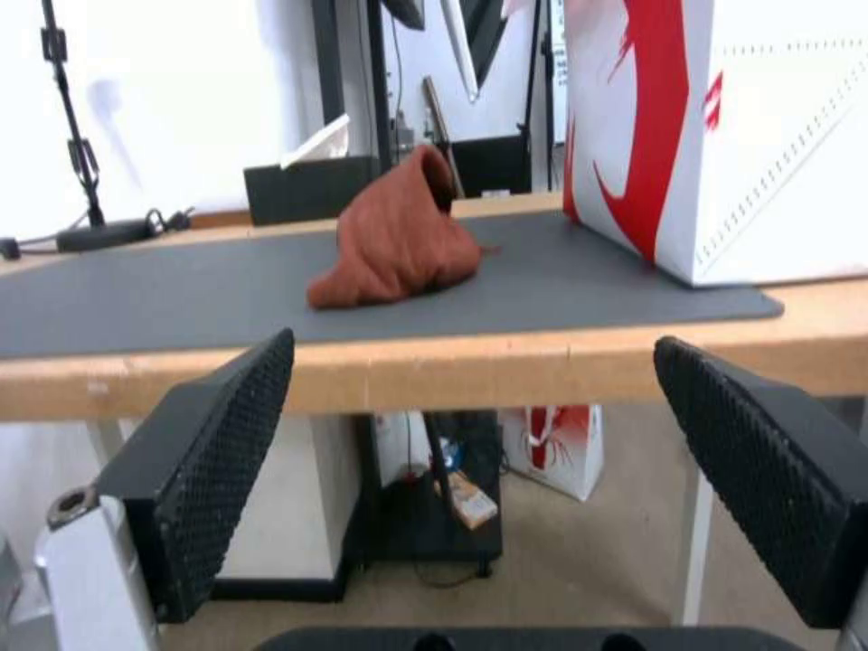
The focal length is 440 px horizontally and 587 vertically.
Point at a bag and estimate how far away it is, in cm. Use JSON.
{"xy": [552, 444], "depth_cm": 137.9}
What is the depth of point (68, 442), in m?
1.142
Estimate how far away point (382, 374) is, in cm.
22.8
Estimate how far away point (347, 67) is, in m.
1.052
